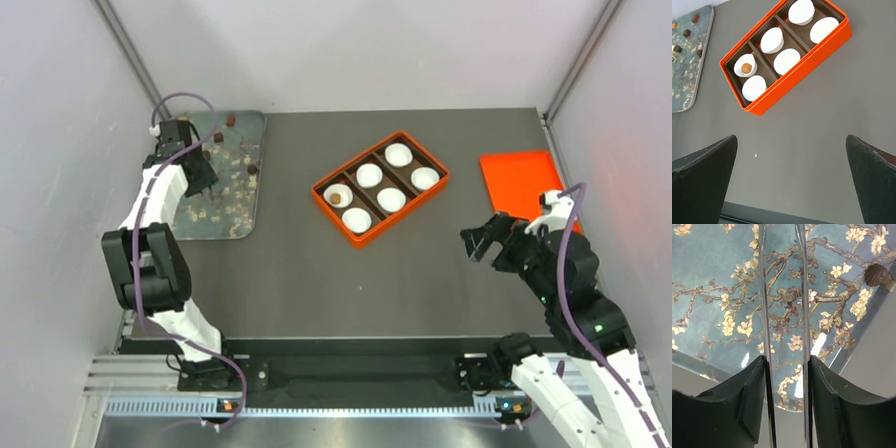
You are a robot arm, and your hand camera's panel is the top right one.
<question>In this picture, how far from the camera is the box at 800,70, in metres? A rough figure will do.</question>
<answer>Close to 0.43 metres.</answer>
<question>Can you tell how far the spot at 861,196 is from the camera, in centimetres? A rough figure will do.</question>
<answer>11 centimetres, roughly.</answer>
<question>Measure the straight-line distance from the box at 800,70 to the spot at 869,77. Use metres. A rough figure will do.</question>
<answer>It comes to 0.15 metres.</answer>
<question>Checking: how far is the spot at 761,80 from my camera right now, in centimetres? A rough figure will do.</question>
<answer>Its depth is about 48 centimetres.</answer>
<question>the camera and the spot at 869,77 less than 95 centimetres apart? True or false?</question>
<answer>True</answer>
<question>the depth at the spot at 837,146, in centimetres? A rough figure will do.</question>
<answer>The camera is 37 centimetres from the spot at 837,146.</answer>
